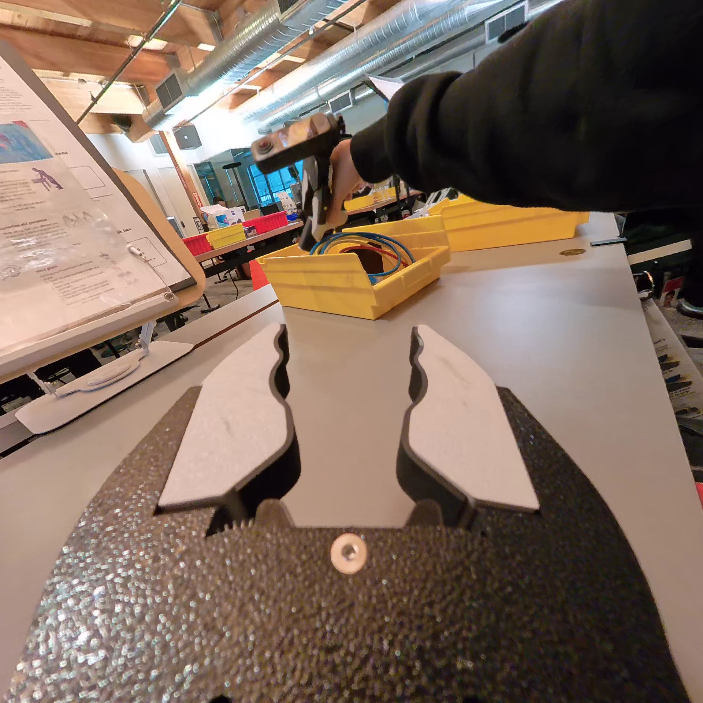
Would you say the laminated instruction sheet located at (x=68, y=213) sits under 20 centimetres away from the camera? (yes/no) no
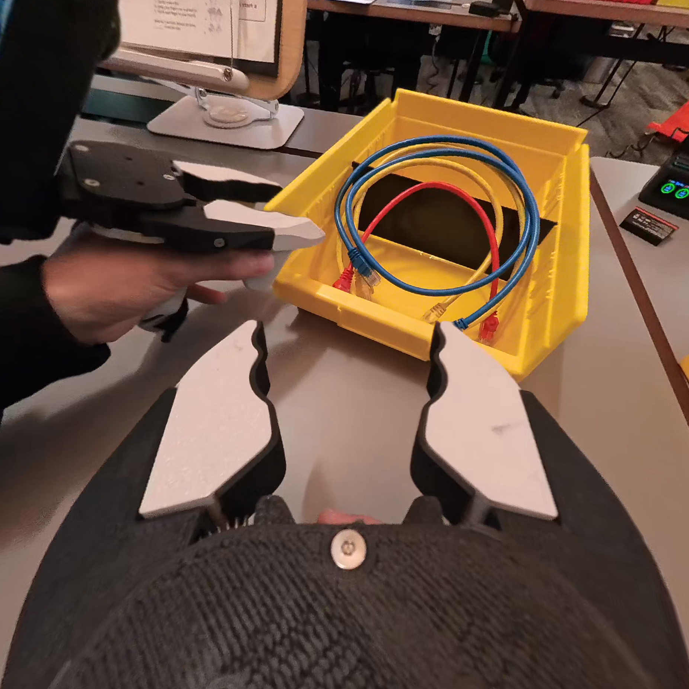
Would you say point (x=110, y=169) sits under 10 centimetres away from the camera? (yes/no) no
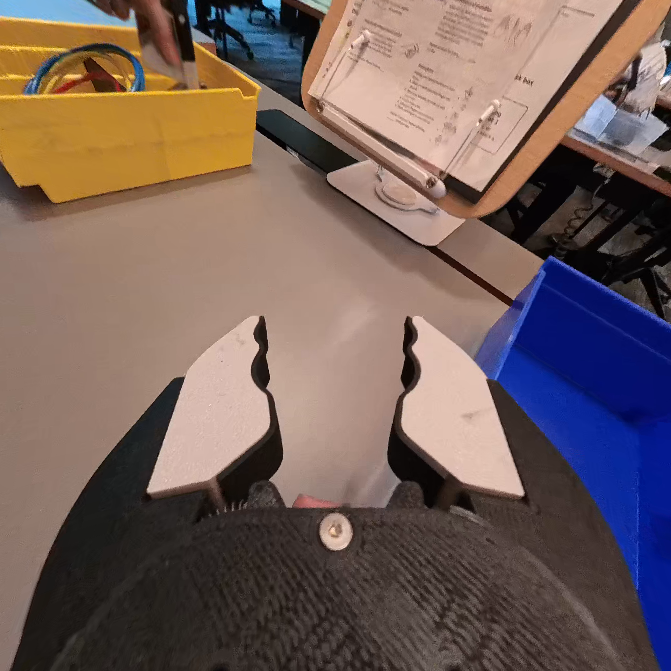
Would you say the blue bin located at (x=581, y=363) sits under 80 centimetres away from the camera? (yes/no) yes
